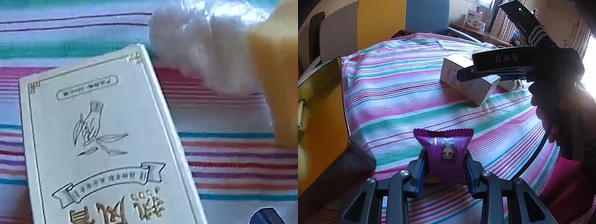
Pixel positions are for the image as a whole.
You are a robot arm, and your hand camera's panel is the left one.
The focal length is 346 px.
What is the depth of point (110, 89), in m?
0.123
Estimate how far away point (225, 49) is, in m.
0.151
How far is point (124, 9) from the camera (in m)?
0.209
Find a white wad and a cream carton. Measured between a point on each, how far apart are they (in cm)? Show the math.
White wad: pixel (198, 47), depth ~ 15.8 cm
Cream carton: pixel (117, 193), depth ~ 10.3 cm
Gap in the image plane ~ 6.7 cm
Depth gap = 15.8 - 10.3 = 5.5 cm
Straight-line distance = sqrt(gap in the image plane**2 + depth gap**2) = sqrt(6.7**2 + 5.5**2) = 8.7 cm
